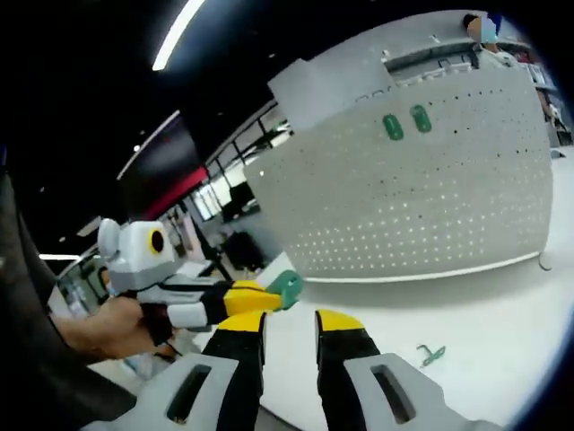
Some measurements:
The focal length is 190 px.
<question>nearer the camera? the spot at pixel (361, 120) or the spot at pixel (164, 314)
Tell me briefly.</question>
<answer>Going with the spot at pixel (164, 314).</answer>
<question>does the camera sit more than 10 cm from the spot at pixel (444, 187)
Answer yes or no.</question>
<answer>Yes.</answer>
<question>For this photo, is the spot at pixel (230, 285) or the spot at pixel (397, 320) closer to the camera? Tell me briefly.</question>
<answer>The closer one is the spot at pixel (230, 285).</answer>
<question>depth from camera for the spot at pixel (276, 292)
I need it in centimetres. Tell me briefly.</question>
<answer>I'd estimate 15.8 cm.</answer>
